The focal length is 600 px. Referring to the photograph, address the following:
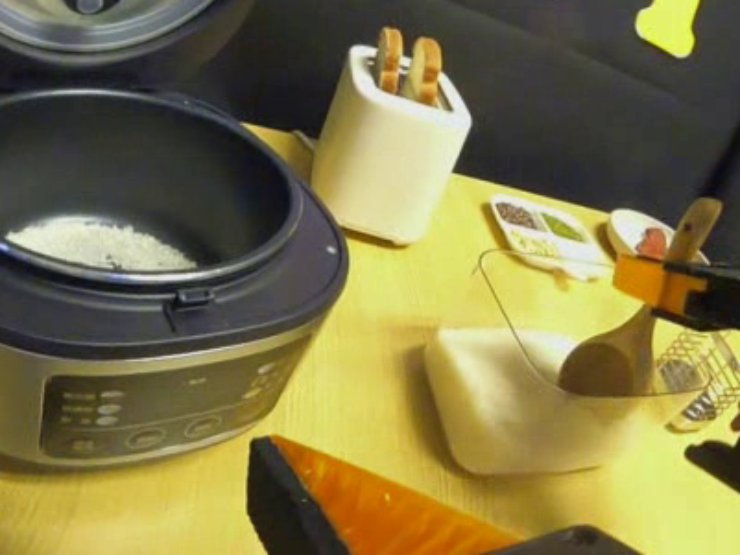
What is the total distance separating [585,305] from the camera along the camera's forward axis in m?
0.676

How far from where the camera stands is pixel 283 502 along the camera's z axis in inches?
5.03

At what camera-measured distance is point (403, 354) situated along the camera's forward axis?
501mm

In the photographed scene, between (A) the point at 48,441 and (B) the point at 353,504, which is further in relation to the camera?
(A) the point at 48,441

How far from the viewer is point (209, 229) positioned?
1.281 feet

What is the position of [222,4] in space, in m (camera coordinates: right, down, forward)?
(-0.088, -0.207, 0.348)

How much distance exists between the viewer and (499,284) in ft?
2.139

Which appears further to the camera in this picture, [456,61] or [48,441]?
[456,61]

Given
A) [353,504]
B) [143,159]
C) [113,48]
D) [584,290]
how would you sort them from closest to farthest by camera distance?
[353,504]
[113,48]
[143,159]
[584,290]

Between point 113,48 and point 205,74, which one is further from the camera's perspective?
point 205,74

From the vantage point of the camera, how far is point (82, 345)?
20.4 centimetres

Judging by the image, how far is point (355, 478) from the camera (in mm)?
136

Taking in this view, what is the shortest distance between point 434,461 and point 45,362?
30.1cm

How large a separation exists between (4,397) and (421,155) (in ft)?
1.475

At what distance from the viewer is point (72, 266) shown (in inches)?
8.59

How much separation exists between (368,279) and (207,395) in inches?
12.85

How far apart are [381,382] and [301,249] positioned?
20.0cm

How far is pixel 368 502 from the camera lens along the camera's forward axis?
0.125 metres

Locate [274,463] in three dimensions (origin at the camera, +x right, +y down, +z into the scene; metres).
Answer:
(-0.020, 0.053, 0.141)

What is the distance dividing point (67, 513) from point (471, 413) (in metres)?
0.263

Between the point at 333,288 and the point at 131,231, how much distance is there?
0.191 metres

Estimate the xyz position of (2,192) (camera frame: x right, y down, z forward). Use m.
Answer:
(-0.229, -0.058, 0.315)

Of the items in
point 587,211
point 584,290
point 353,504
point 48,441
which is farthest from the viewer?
point 587,211
